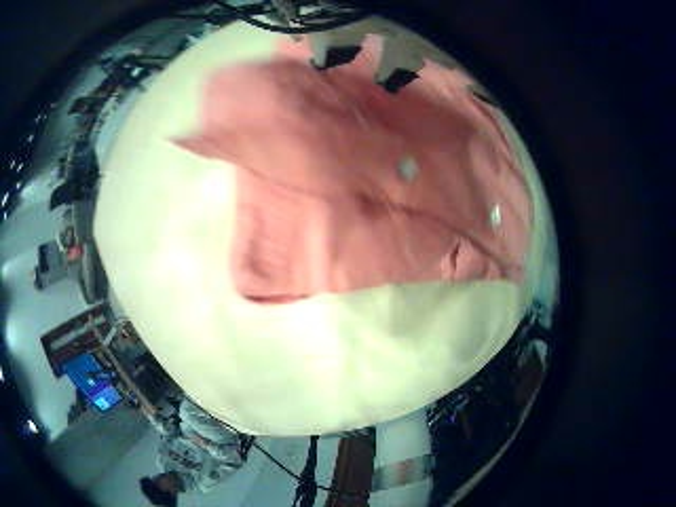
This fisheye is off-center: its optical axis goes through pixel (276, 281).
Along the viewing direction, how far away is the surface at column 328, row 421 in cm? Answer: 18.9 centimetres.
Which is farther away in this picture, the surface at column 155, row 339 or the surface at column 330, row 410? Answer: The surface at column 155, row 339.
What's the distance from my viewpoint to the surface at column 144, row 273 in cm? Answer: 21.7 centimetres.
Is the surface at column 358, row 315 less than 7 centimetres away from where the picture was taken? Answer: No.
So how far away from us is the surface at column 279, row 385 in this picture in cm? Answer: 18.9 centimetres.
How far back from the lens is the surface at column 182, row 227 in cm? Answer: 15.9 centimetres.
